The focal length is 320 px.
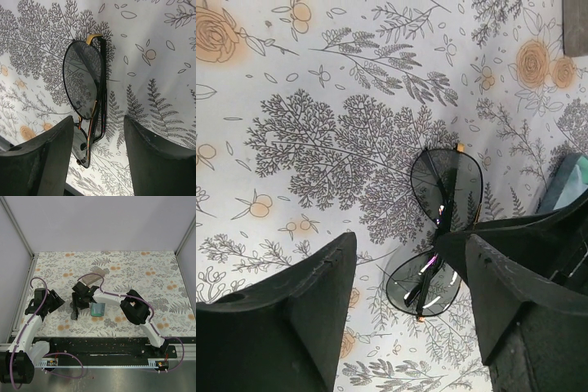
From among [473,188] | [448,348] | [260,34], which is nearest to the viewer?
[260,34]

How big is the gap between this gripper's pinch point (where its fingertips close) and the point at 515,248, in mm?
78

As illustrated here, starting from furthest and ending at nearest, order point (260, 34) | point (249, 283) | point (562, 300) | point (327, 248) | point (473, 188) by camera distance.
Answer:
point (473, 188)
point (249, 283)
point (260, 34)
point (327, 248)
point (562, 300)

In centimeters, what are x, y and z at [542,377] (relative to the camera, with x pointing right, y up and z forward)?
(3.1, -3.8, 6.3)

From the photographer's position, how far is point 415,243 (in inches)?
10.15

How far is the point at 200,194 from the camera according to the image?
0.189 meters

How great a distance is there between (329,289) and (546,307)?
68 mm

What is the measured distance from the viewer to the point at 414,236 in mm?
255

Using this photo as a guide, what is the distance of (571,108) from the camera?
299 millimetres

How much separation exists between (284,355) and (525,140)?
0.272m

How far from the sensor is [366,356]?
262 millimetres

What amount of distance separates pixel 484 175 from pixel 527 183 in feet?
0.181

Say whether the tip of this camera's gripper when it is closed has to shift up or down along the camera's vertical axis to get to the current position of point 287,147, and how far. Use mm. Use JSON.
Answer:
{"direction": "up", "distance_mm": 51}

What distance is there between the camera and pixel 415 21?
0.716 ft

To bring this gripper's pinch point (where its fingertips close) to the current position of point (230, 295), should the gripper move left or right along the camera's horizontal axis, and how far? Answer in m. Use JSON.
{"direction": "left", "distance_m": 0.047}

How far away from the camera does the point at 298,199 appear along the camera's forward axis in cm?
21.2

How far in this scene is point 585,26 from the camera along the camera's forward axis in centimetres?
25.2

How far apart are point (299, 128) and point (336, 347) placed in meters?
0.136

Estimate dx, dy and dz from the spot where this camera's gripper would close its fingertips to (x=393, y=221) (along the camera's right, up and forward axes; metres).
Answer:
(-0.007, 0.002, 0.096)

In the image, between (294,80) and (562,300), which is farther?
(294,80)

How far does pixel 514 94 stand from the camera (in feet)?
0.874

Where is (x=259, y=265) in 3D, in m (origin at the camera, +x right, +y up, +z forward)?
(-0.086, -0.045, 0.211)

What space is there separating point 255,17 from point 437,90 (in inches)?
4.89

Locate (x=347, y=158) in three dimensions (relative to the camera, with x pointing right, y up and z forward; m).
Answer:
(-0.030, 0.025, 0.220)

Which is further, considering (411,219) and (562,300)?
(411,219)

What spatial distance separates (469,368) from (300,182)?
0.839ft

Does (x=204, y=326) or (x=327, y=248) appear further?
(x=327, y=248)
